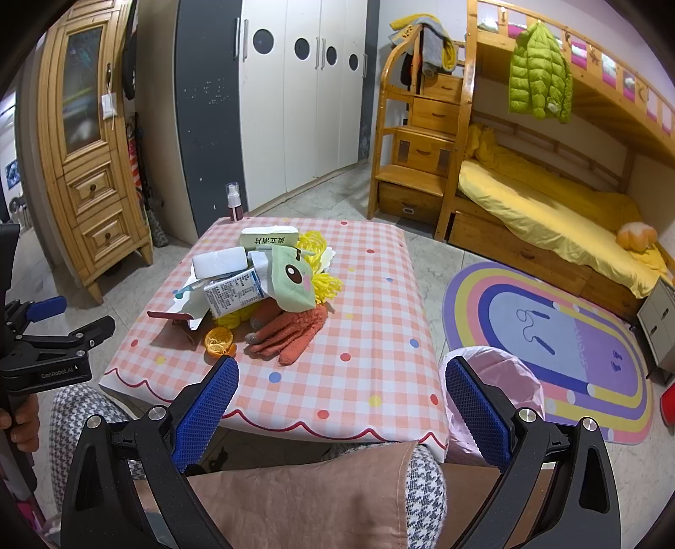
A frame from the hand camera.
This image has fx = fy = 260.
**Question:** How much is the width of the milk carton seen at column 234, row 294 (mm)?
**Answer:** 40 millimetres

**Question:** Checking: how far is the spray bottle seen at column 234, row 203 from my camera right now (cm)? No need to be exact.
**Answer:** 56 centimetres

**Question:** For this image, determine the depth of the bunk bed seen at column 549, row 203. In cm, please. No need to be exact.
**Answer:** 124 centimetres

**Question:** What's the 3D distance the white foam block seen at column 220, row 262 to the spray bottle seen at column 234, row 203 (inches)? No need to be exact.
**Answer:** 13 inches

